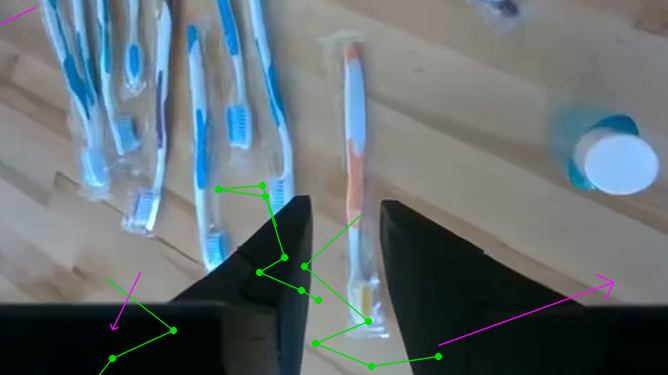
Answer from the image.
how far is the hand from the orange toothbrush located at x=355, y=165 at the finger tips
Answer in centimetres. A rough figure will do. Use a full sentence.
From the fingertips, the distance to the orange toothbrush located at x=355, y=165 comes to 18 centimeters.
